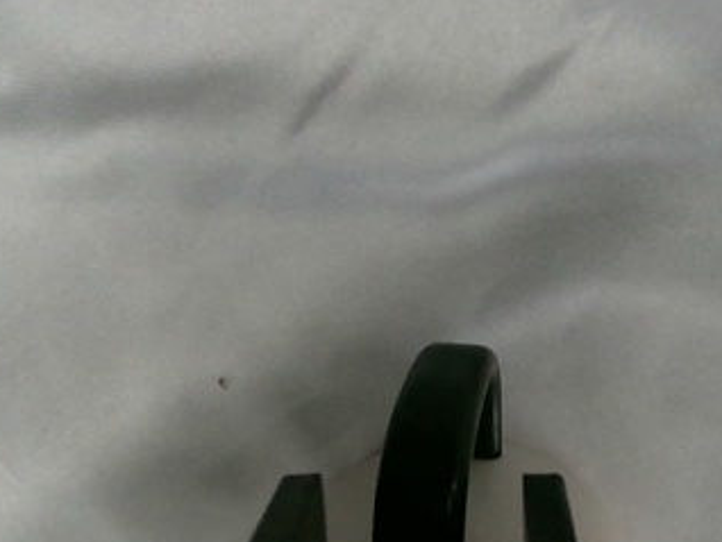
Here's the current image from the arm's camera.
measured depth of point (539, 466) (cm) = 22
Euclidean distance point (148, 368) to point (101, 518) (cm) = 5
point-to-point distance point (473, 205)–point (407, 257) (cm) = 2
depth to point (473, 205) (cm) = 20
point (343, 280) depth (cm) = 22
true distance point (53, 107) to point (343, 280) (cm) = 8
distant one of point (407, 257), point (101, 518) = point (101, 518)
